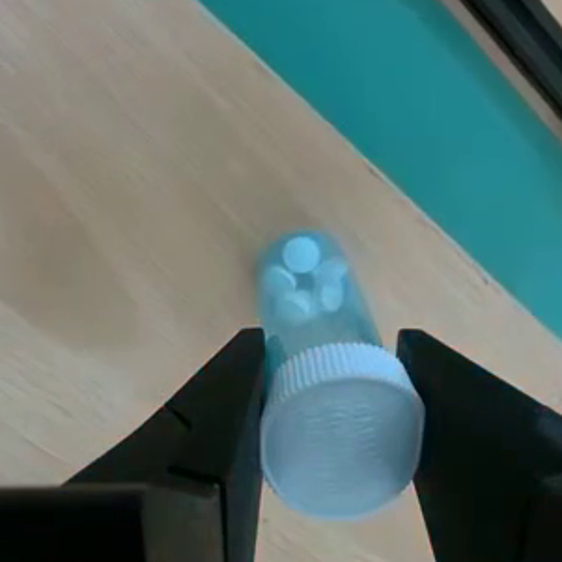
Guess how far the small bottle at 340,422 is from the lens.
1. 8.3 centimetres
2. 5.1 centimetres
1. 8.3 centimetres
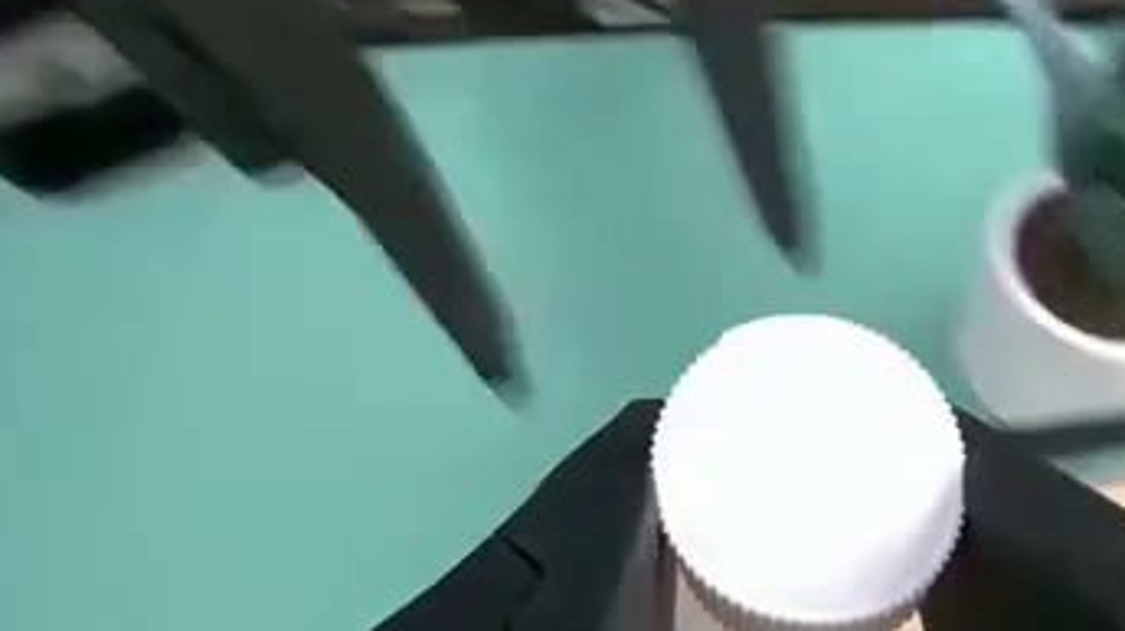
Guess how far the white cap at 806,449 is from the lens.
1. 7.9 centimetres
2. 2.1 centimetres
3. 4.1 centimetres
1. 7.9 centimetres
